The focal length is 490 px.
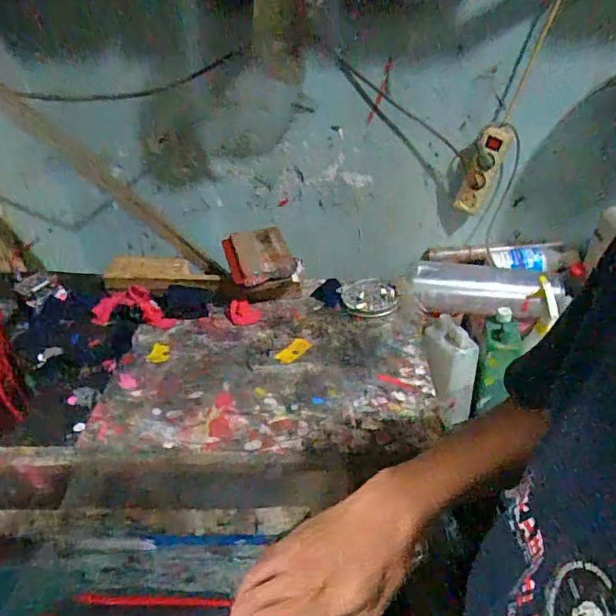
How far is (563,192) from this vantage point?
1092mm

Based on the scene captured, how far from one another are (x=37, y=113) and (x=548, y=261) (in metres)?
1.035

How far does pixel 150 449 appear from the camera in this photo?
23.04 inches

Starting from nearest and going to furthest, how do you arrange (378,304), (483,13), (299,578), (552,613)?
(552,613), (299,578), (378,304), (483,13)

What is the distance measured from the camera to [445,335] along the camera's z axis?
0.884 m

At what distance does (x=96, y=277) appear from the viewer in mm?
841

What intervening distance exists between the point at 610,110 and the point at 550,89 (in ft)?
0.446

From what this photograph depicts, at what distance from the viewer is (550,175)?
1.072m

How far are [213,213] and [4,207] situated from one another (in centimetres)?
40.1

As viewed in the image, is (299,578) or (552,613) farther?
(299,578)

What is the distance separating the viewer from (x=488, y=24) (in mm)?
900

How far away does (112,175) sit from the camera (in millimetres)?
1027

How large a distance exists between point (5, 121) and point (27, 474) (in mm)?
579

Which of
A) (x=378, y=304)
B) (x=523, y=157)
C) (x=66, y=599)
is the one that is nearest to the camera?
(x=66, y=599)

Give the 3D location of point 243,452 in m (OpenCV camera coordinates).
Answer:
(-0.077, 0.174, 0.581)

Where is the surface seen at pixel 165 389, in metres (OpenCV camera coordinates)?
(-0.195, 0.112, 0.672)

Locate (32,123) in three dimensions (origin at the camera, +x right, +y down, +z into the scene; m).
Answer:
(-0.462, -0.309, 0.844)

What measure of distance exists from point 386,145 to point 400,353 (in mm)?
521

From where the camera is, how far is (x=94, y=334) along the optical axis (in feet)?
2.570

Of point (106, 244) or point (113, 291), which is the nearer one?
point (113, 291)

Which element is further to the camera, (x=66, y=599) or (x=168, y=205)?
(x=168, y=205)

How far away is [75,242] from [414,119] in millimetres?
782

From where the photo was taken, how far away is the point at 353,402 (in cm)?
64.3
